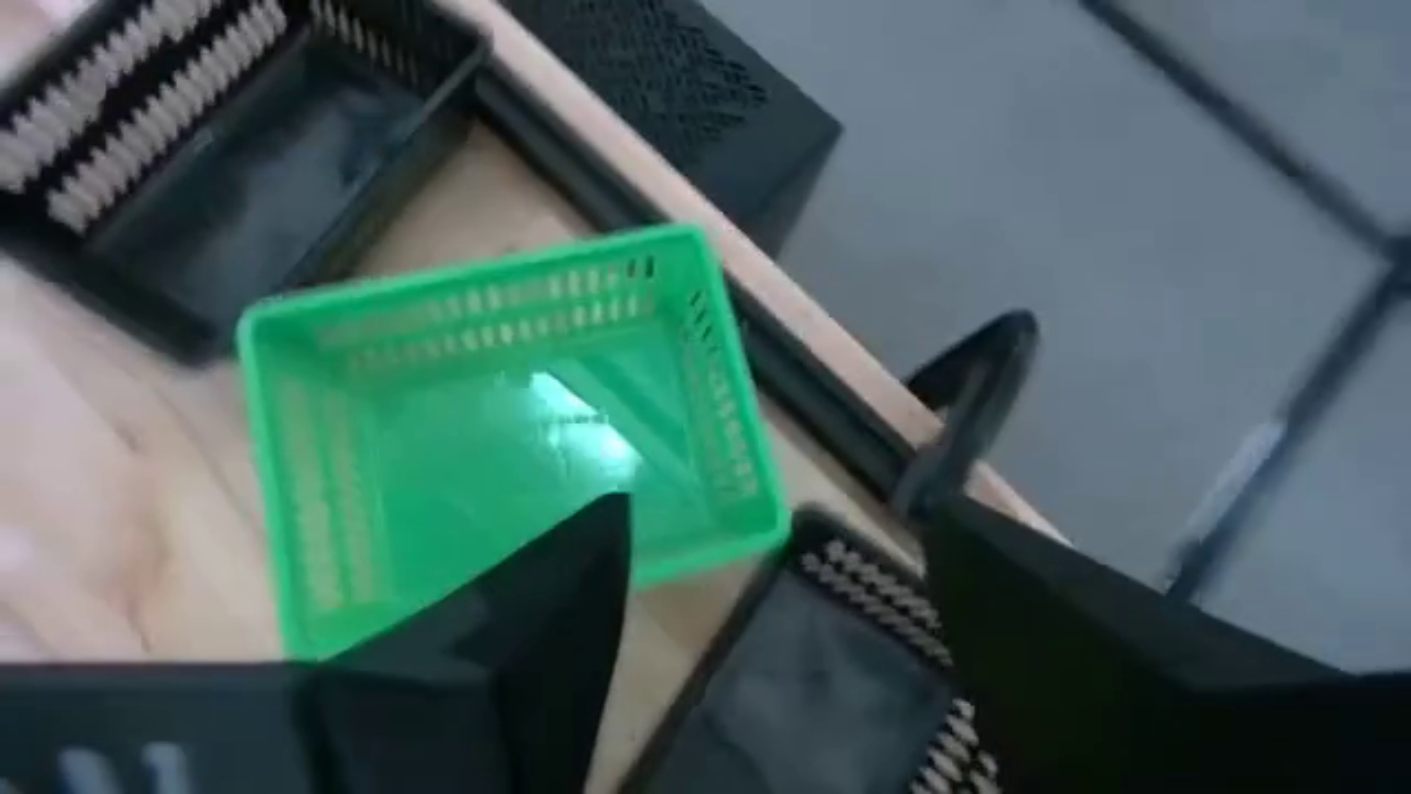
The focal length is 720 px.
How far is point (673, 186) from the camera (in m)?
0.312
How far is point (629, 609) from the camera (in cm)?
26.9
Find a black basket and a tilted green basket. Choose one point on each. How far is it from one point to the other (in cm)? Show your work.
Black basket: at (838, 660), depth: about 27.3 cm
Tilted green basket: at (508, 420), depth: about 27.9 cm
Difference across the image: about 15.8 cm
Depth difference = 27.9 - 27.3 = 0.6 cm
Straight-line distance = sqrt(difference across the image^2 + depth difference^2) = sqrt(15.8^2 + 0.6^2) = 15.8 cm
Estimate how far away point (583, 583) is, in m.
0.078
